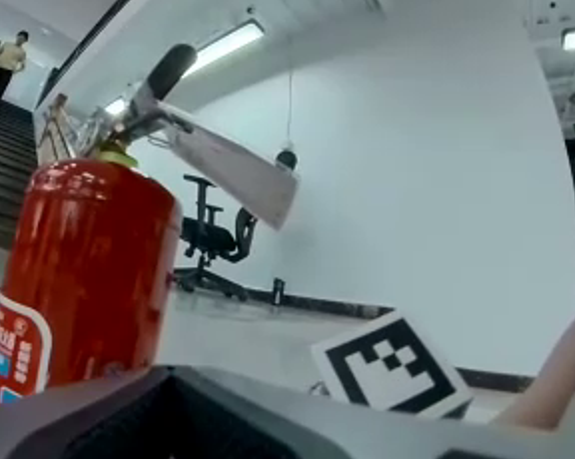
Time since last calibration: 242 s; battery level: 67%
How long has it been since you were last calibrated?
242 seconds
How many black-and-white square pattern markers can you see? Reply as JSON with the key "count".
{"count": 1}
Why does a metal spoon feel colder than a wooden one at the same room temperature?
Metal conducts heat away from your hand faster than wood does.
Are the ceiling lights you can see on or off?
The ceiling lights are on.
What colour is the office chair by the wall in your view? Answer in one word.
Black
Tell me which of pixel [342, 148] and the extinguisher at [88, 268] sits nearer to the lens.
The extinguisher at [88, 268]
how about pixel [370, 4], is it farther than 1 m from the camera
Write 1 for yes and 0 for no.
1
